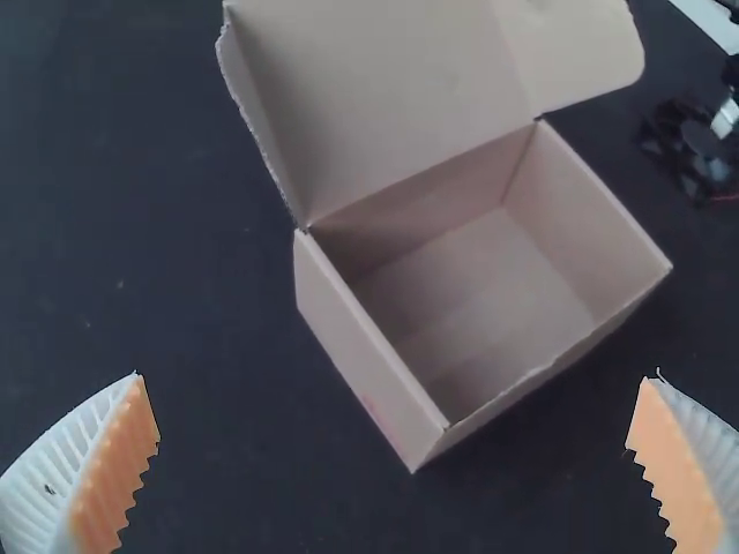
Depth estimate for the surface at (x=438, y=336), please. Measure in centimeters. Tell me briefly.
The surface at (x=438, y=336) appears at a camera distance of 39.8 centimeters.
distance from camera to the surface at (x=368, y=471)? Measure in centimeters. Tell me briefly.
The distance from the camera to the surface at (x=368, y=471) is 35.3 centimeters.
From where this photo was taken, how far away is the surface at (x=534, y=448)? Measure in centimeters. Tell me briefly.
The range from the camera to the surface at (x=534, y=448) is 37.4 centimeters.
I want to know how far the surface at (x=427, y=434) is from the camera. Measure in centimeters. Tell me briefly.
The surface at (x=427, y=434) has a depth from the camera of 29.4 centimeters.
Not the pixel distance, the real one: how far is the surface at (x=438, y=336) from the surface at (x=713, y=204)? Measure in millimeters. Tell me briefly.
Measured in 3D, the distance from the surface at (x=438, y=336) to the surface at (x=713, y=204) is 299 millimeters.
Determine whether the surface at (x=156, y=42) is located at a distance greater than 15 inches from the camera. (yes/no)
yes
